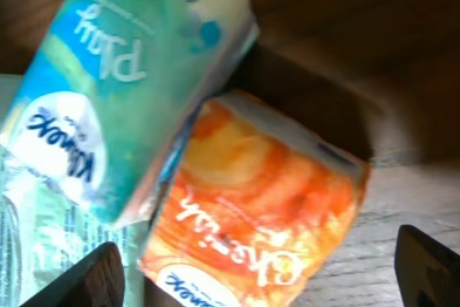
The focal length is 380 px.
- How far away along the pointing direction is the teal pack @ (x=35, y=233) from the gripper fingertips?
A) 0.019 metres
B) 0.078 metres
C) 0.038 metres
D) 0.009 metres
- C)
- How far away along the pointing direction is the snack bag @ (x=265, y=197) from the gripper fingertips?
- 0.015 metres
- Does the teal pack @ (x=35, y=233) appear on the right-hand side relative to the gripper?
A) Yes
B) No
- B)
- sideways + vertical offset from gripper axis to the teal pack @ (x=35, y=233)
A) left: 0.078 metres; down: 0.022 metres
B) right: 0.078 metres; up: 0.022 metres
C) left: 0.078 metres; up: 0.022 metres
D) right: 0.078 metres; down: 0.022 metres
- A)
